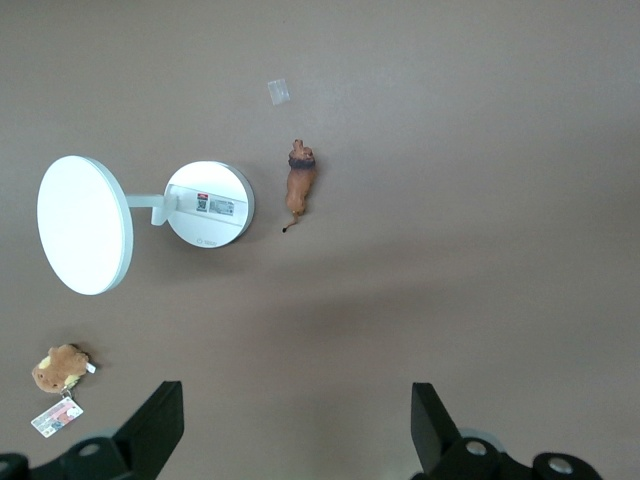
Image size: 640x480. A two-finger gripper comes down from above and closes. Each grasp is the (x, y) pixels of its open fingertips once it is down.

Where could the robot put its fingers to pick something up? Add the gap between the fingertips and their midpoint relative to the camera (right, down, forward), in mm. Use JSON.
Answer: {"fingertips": [[279, 169], [323, 177]], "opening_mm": 58, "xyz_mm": [-28, -91, 498]}

